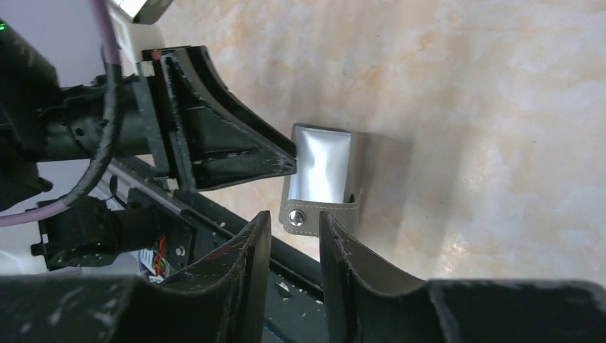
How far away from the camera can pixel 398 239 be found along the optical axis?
25.0 cm

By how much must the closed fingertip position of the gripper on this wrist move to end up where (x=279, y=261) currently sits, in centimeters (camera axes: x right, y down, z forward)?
(-2.2, 7.5, 18.8)

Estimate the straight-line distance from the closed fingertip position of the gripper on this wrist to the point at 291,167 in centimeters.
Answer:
10.0

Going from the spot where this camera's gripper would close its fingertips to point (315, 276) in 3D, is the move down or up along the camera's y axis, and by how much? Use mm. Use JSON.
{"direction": "down", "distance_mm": 82}

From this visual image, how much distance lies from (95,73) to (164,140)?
546mm

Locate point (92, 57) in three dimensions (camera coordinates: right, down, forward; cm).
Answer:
(-41.9, -23.1, 60.7)

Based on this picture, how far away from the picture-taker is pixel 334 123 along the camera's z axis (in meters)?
0.285

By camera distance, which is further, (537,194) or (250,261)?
(537,194)

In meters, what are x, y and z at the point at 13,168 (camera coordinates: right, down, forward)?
(-0.205, -0.004, 0.216)

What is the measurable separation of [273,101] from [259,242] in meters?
0.249

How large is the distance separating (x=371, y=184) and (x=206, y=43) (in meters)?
0.293

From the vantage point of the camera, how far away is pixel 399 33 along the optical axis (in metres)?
0.247

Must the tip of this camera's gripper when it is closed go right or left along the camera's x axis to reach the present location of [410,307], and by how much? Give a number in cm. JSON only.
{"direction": "right", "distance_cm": 1.8}

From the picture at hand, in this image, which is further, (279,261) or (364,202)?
(279,261)

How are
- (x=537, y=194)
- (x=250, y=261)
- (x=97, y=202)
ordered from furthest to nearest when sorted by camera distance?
(x=97, y=202) > (x=537, y=194) > (x=250, y=261)

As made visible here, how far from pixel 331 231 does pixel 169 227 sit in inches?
15.56

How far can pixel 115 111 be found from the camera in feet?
0.606

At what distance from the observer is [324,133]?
251mm

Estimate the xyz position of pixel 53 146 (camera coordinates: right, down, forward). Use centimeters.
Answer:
(-18.3, -2.0, 22.4)

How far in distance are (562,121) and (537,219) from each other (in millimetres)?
62

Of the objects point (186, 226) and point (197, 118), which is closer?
point (197, 118)

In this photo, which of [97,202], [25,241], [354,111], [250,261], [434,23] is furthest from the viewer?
[97,202]

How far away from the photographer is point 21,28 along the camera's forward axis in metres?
0.522

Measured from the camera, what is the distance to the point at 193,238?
419mm

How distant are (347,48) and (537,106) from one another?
0.153 meters

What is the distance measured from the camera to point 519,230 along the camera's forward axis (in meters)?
0.199

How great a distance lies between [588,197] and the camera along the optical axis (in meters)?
0.179
